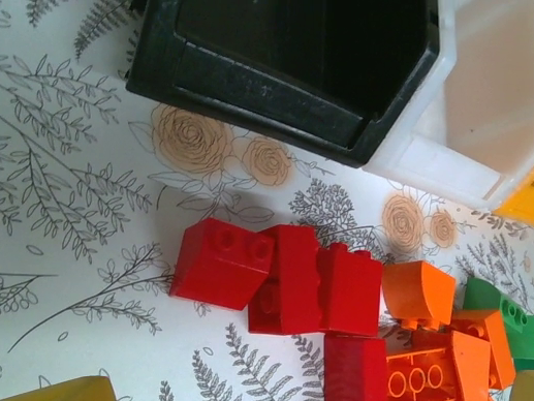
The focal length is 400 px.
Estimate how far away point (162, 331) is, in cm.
17.1
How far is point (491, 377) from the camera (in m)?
0.254
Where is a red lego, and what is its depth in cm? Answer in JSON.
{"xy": [224, 259], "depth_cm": 16.1}
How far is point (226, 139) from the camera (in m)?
0.202
